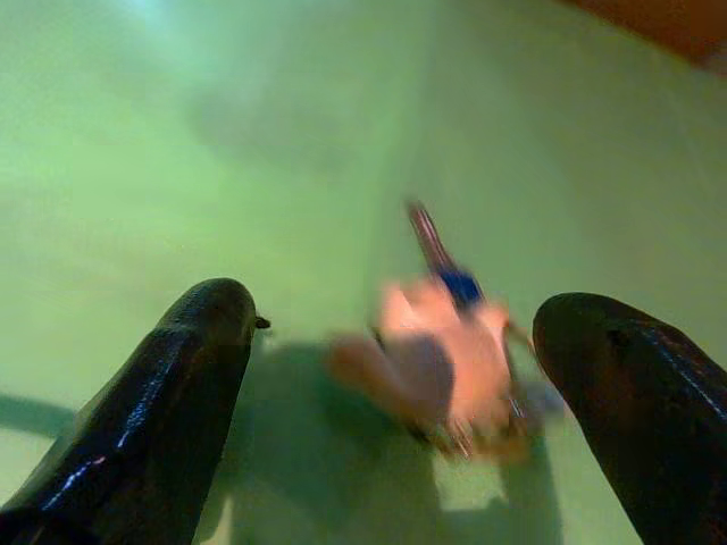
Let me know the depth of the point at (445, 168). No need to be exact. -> approximately 20 cm
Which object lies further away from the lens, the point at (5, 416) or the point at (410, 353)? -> the point at (410, 353)
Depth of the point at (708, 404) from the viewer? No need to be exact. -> approximately 6 cm
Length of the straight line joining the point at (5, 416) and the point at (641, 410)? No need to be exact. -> approximately 12 cm
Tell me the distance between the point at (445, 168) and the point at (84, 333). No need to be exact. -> approximately 15 cm
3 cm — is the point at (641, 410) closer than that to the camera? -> no
